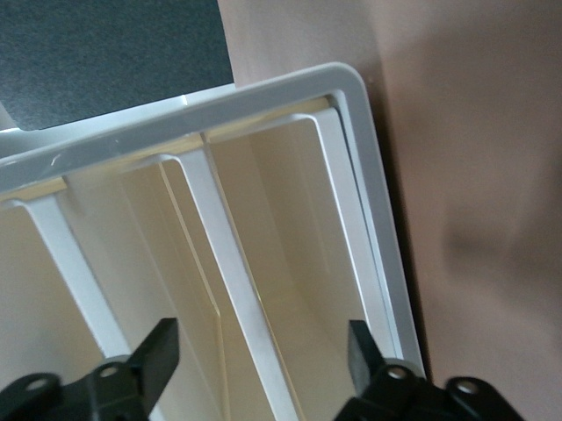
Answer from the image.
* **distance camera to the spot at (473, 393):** 9.7 centimetres
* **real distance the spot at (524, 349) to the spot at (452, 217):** 5.4 centimetres
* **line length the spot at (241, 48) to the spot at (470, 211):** 44.1 centimetres
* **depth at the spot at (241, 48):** 48.0 centimetres
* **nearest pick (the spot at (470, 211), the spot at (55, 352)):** The spot at (470, 211)
